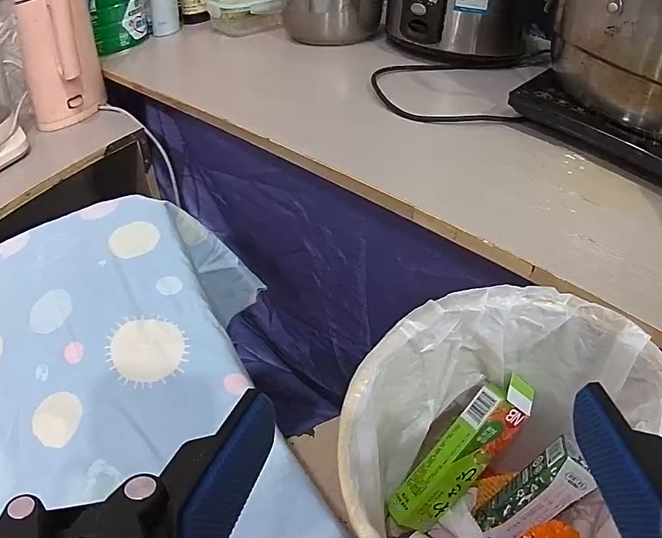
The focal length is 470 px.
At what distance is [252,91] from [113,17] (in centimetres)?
42.2

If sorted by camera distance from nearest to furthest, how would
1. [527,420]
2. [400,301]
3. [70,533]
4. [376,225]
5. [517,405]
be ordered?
[70,533], [517,405], [527,420], [376,225], [400,301]

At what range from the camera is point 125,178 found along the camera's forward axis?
68.8 centimetres

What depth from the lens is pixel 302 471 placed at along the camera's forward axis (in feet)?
0.917

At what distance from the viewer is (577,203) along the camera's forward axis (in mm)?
395

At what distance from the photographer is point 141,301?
369 mm

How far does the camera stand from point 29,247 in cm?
41.5

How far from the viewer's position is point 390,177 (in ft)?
1.395

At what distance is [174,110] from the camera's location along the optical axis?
0.726 metres

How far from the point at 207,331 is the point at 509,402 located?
252 mm

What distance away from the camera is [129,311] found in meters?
0.361

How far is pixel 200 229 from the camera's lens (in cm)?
53.5

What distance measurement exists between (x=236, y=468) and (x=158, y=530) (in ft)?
0.085

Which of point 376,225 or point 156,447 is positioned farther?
point 376,225

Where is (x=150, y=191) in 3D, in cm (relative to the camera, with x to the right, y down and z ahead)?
(-30.1, -12.3, 72.3)

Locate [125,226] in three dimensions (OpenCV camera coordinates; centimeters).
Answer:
(-21.1, -4.1, 44.0)

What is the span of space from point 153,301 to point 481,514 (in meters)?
0.340

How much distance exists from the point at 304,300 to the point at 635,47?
0.608 metres

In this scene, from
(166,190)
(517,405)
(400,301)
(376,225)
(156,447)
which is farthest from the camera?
(166,190)

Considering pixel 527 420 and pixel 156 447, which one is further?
pixel 527 420

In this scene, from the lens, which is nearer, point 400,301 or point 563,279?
point 563,279

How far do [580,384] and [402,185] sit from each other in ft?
0.778

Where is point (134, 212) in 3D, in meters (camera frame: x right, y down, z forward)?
(-0.209, -0.057, 0.457)
